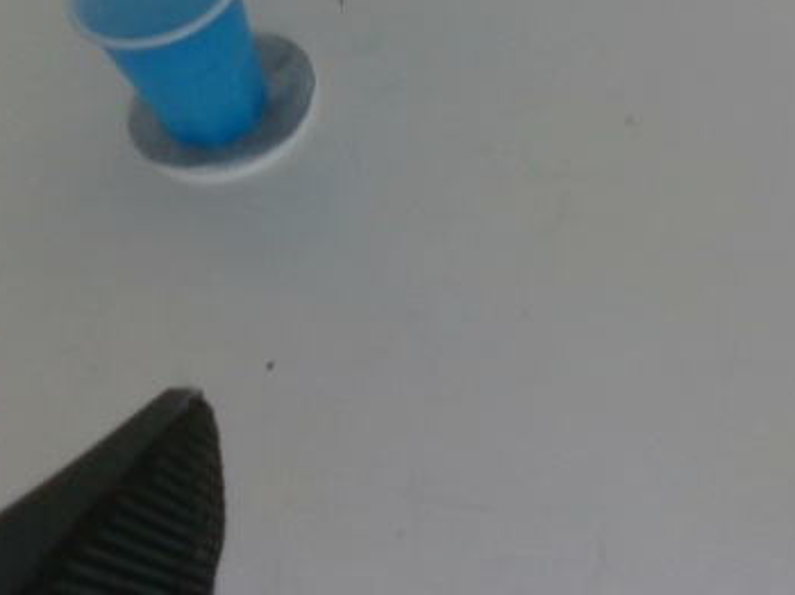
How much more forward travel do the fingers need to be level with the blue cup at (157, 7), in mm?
Roughly 329 mm

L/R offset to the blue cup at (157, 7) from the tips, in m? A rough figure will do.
Left 0.14 m

